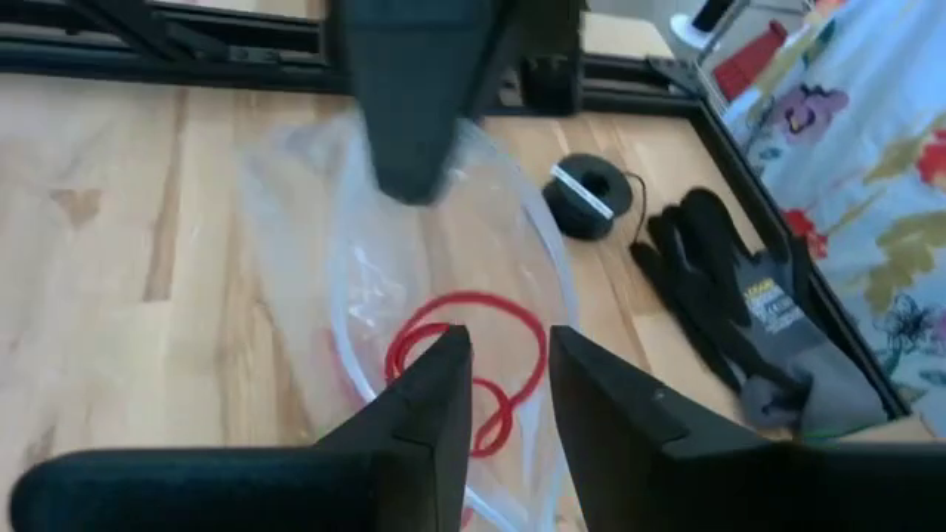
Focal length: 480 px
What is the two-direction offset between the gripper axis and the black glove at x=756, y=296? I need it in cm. The sideways and vertical offset from the gripper's axis to the black glove at x=756, y=296 is 22.3cm right and 10.5cm down.
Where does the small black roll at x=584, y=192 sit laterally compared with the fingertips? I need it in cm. 7.9cm right to line up with the small black roll at x=584, y=192.
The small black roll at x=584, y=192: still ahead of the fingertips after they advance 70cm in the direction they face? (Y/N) N
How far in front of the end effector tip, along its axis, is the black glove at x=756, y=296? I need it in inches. 10.3in along the approach axis.
